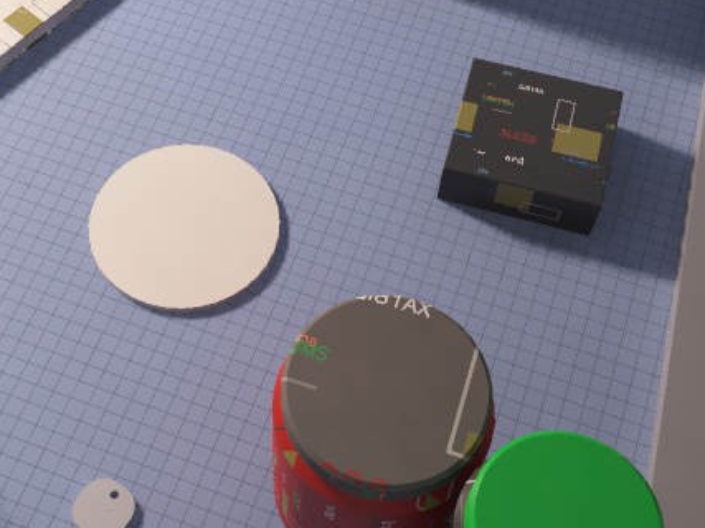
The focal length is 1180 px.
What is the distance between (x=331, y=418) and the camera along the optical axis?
1.464 feet

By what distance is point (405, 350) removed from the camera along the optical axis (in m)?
0.462

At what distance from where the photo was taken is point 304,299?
0.603m

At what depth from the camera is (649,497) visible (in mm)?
415

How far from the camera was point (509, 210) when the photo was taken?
0.628 metres

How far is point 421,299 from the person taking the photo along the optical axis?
60.7cm

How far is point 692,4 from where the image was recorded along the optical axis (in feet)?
2.338

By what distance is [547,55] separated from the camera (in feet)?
2.258
